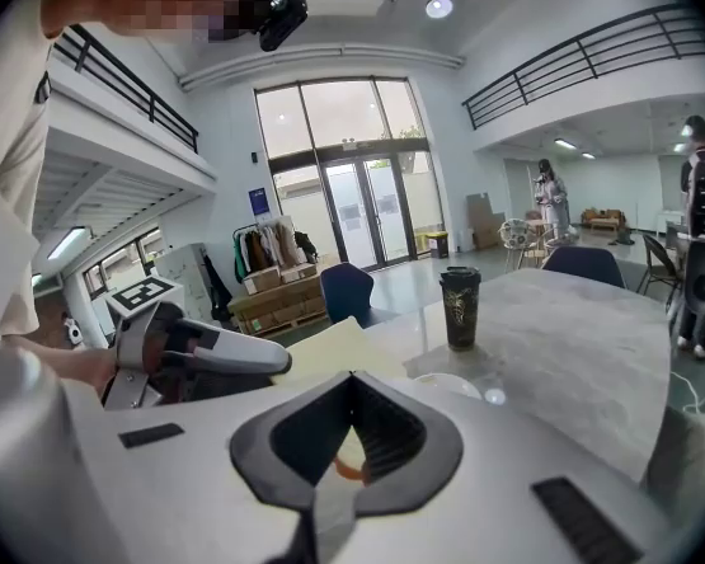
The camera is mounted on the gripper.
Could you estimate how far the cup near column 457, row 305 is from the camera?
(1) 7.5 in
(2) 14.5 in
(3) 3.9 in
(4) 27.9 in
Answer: 2
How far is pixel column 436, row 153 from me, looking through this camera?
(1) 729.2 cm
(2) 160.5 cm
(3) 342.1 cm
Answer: 3
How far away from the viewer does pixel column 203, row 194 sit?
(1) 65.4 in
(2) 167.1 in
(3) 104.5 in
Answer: 3
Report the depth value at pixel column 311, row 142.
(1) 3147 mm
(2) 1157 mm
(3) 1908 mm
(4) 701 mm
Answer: 1
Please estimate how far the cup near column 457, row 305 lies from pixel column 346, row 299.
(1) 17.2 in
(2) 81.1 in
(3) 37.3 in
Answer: 3
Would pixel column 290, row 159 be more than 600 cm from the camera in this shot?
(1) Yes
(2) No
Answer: 2
